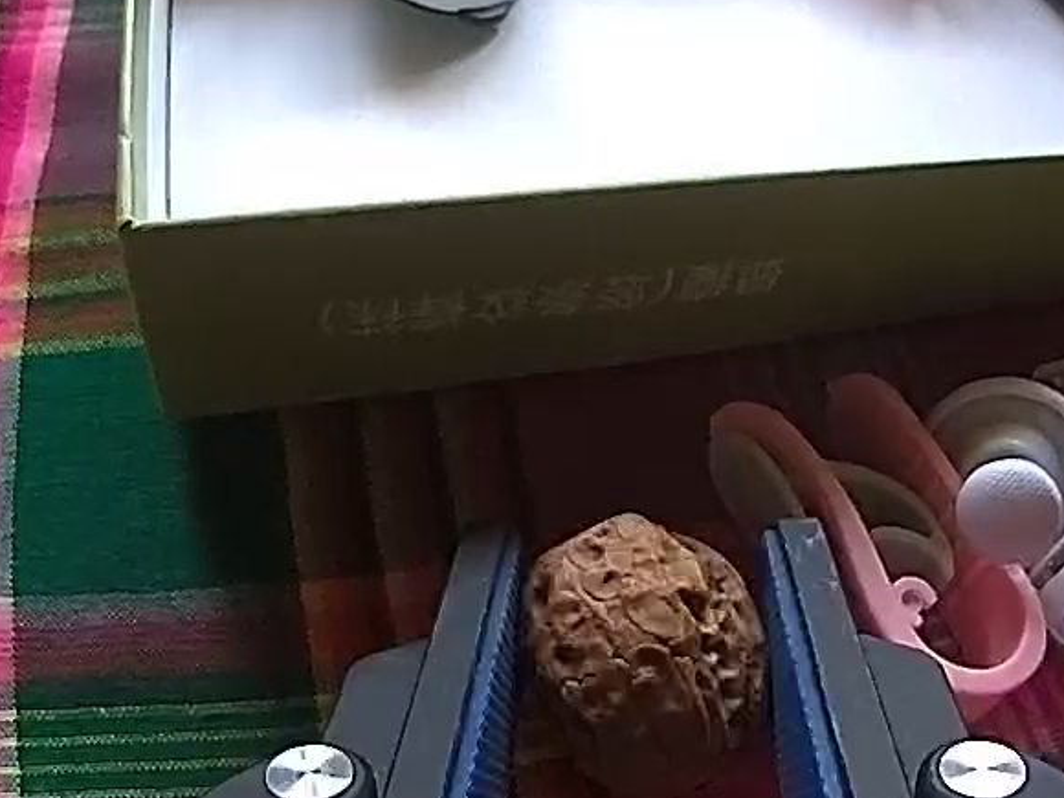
- the walnut at [641, 622] breadth: 2.2 cm
- the walnut at [641, 622] ↔ the green-rimmed white box at [723, 134] distance: 10.3 cm
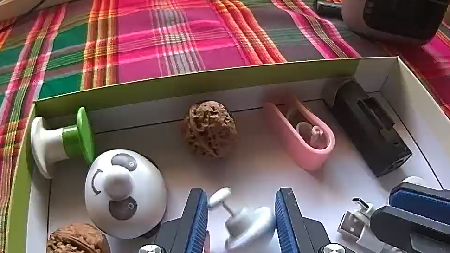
- the brown wrinkled nut at [208, 127] breadth: 2.6 cm
- the pink plastic clip at [308, 157] ↔ the brown wrinkled nut at [208, 127] distance: 5.5 cm
